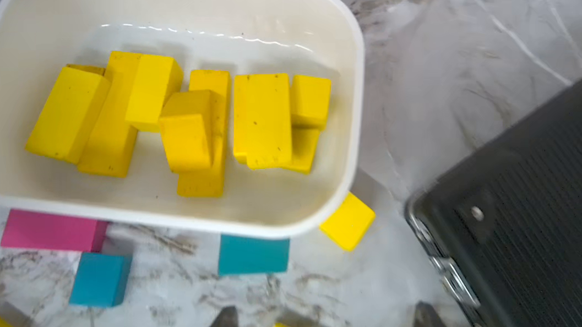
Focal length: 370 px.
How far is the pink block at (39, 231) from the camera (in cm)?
23.9
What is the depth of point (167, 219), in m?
0.21
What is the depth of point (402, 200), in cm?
28.6
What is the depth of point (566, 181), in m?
0.23
